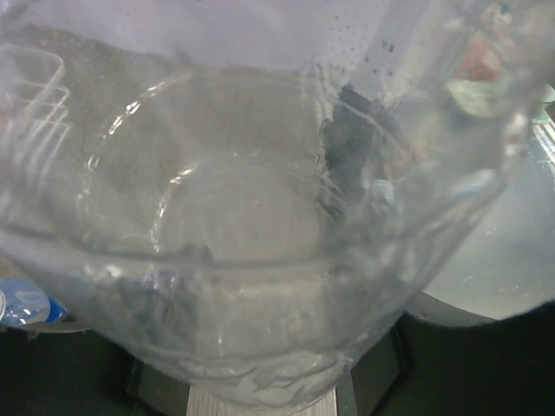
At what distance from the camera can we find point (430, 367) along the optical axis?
0.03 m

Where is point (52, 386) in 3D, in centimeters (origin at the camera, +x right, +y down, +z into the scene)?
(-1.9, 1.5, 2.9)

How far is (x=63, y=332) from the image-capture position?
0.03 m

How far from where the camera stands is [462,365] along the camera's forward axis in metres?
0.03

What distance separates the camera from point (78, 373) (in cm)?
3.1

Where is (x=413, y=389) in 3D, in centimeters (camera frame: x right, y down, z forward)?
(1.2, 1.6, 3.0)

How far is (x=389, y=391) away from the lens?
1.19 inches

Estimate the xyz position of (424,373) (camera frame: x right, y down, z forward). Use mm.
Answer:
(13, 15, 31)

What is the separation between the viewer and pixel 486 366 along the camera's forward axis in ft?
0.10

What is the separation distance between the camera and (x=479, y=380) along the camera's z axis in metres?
0.03

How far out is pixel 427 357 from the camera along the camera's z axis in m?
0.03

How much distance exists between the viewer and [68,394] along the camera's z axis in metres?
0.03
